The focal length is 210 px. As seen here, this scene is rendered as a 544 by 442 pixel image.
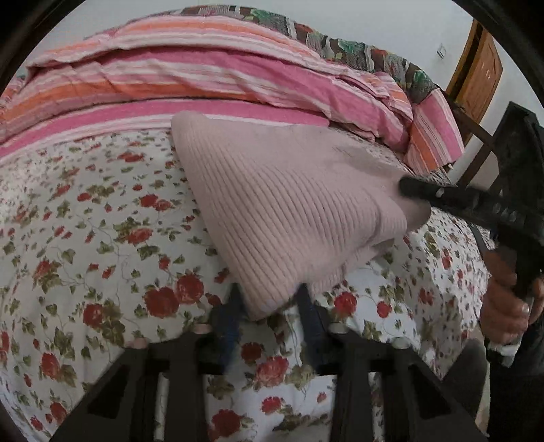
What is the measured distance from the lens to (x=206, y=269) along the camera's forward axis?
14.1 centimetres

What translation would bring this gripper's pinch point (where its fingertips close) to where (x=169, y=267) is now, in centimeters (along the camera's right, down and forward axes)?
(-7.0, -1.3, 0.5)

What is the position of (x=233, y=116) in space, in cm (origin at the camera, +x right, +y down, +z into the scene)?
(-6.6, -22.1, 33.8)

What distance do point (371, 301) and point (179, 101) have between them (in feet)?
1.456

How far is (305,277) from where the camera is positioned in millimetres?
118

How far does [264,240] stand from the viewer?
11.8cm

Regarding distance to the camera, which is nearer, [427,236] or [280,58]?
[427,236]

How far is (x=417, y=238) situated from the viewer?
235 mm

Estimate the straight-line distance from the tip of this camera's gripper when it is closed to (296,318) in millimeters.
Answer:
30

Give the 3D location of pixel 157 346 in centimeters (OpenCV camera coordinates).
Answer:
(-4.7, 4.7, 7.1)

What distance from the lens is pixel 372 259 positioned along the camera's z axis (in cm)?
18.8

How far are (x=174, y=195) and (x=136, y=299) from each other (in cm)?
11.0

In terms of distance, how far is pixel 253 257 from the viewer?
0.116 meters

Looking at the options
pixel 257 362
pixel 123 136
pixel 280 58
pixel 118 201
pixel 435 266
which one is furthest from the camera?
pixel 280 58

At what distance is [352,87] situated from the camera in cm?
39.9

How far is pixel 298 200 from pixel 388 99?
0.562 meters

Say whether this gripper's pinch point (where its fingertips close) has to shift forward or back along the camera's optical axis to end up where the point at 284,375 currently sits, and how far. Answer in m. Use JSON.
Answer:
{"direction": "back", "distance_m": 0.018}

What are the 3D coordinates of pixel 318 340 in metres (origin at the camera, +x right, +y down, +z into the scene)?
(0.020, 0.043, 0.077)

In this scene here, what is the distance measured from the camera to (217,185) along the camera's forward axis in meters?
0.143

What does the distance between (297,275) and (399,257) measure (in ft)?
0.513

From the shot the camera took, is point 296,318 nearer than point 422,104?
Yes

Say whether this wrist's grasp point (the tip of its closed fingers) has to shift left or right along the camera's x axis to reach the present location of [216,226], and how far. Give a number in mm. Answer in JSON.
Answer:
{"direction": "left", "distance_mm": 34}

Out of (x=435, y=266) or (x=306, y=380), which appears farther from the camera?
(x=435, y=266)

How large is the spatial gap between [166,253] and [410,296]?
229 millimetres

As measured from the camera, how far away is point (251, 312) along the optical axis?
0.114m

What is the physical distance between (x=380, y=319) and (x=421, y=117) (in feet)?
2.111

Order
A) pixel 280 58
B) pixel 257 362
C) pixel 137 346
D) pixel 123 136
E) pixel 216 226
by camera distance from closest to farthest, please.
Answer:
pixel 137 346, pixel 257 362, pixel 216 226, pixel 123 136, pixel 280 58
